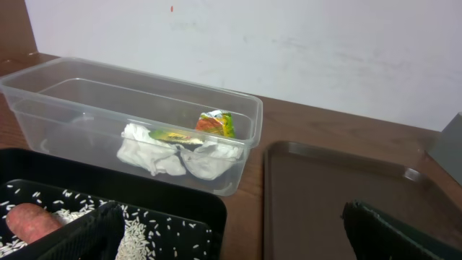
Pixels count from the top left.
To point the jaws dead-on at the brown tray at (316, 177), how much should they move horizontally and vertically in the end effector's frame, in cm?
The gripper should go 14 cm to the right and 16 cm down.
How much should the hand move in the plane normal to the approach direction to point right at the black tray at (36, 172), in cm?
To center the black tray at (36, 172) on the tool axis, the gripper moves 23 cm to the left and 9 cm down.
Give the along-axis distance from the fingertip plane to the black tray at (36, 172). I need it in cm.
Estimated 15 cm.
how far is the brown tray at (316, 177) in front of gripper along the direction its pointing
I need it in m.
Still 0.24 m.
